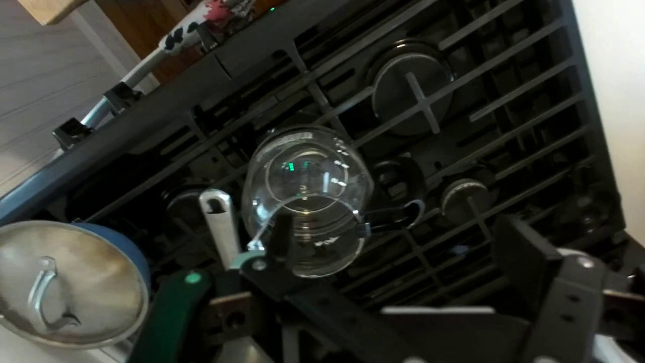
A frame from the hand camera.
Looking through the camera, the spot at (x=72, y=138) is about 20.6 inches away.
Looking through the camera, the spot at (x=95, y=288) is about 17.4 inches away.
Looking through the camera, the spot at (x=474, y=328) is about 3.6 inches away.
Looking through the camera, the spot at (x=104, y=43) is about 44.5 inches away.
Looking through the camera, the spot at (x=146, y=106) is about 17.3 inches away.
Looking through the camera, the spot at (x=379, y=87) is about 18.1 inches away.
